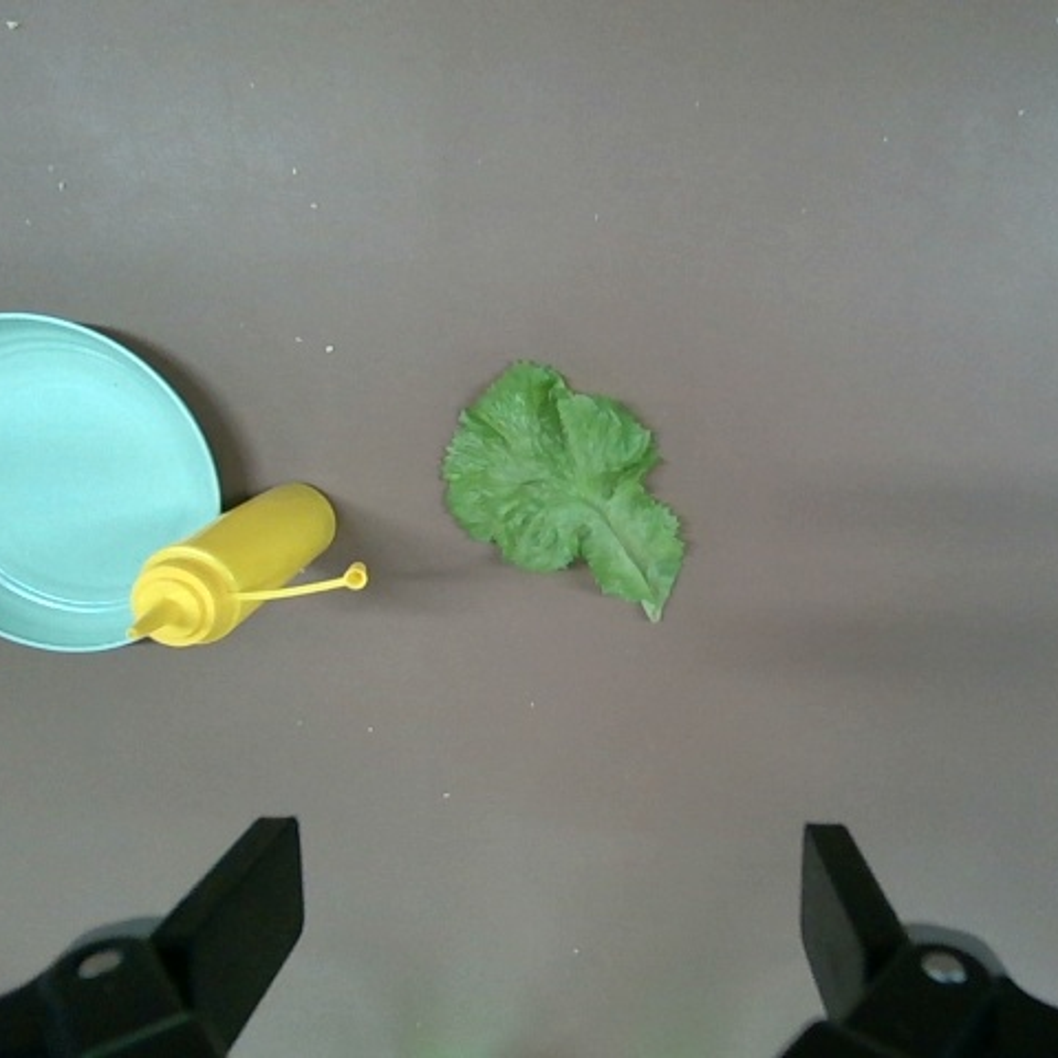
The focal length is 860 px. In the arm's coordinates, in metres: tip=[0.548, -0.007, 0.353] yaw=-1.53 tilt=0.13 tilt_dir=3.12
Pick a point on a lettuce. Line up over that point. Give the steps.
Lettuce: pixel (558, 488)
Where the gripper would land: (596, 490)
Error right in the image ≈ -0.022 m
Error up in the image ≈ 0.002 m
Image right, in the arm's axes = (cos(yaw), sin(yaw)) = (cos(-1.53), sin(-1.53)) = (0.041, -0.999)
Image up, in the arm's axes = (-sin(yaw), cos(yaw)) = (0.999, 0.041)
Move = error right * image right + error up * image up = -0.022 * (0.041, -0.999) + 0.002 * (0.999, 0.041) = (0.001, 0.022) m
New position = tip + move = (0.548, -0.007) + (0.001, 0.022) = (0.549, 0.015) m
Distance to move = sqrt(0.001^2 + 0.022^2) = 0.022 m
Already lined up (within 0.02 m)? 0.022 >= 0.02, so no
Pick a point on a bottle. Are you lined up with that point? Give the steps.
Bottle: pixel (234, 569)
Where the gripper would land: (596, 490)
Error right in the image ≈ -0.162 m
Error up in the image ≈ -0.010 m
Image right, in the arm's axes = (cos(yaw), sin(yaw)) = (cos(-1.53), sin(-1.53)) = (0.041, -0.999)
Image up, in the arm's axes = (-sin(yaw), cos(yaw)) = (0.999, 0.041)
Move = error right * image right + error up * image up = -0.162 * (0.041, -0.999) + (-0.010) * (0.999, 0.041) = (-0.017, 0.161) m
New position = tip + move = (0.548, -0.007) + (-0.017, 0.161) = (0.531, 0.154) m
Distance to move = sqrt((-0.017)^2 + 0.161^2) = 0.162 m
Lined up (within 0.02 m)? 0.162 >= 0.02, so no
